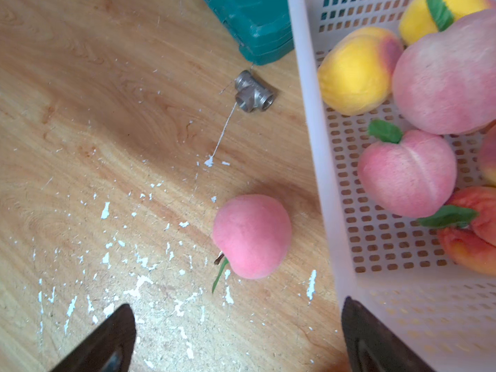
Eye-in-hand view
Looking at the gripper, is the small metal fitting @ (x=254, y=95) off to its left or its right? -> right
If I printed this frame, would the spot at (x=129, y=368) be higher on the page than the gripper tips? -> no
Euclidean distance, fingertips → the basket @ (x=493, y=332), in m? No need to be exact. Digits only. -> 0.20
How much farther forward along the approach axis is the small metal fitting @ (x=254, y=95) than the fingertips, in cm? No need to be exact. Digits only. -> 23
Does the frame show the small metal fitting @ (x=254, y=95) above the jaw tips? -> yes
